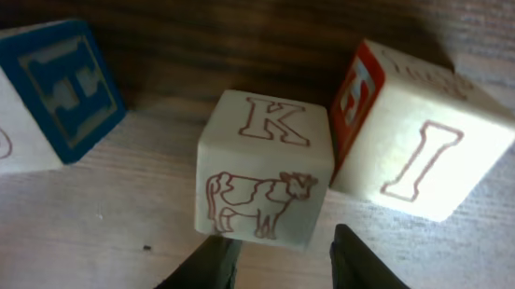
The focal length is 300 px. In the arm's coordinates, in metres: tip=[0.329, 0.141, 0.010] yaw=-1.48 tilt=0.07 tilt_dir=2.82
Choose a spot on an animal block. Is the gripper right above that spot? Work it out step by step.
Animal block: pixel (54, 102)
Where the gripper would land: (284, 198)
Error right in the picture ≈ -0.052 m
Error up in the picture ≈ 0.048 m
Picture right, in the arm's axes = (cos(yaw), sin(yaw)) = (cos(-1.48), sin(-1.48)) = (0.091, -0.996)
Picture up, in the arm's axes = (-sin(yaw), cos(yaw)) = (0.996, 0.091)
Move = error right × picture right + error up × picture up = -0.052 × (0.091, -0.996) + 0.048 × (0.996, 0.091) = (0.043, 0.056) m
Target = tip + move = (0.329, 0.141) + (0.043, 0.056) = (0.372, 0.197) m
Distance to move = √(0.043² + 0.056²) = 0.071 m
Lined up (within 0.02 m)? 0.071 ≥ 0.02, so no
